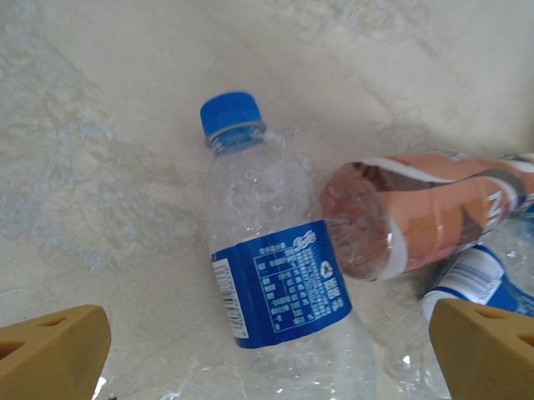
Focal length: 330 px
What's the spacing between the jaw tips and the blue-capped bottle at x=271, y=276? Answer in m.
Roughly 0.034 m

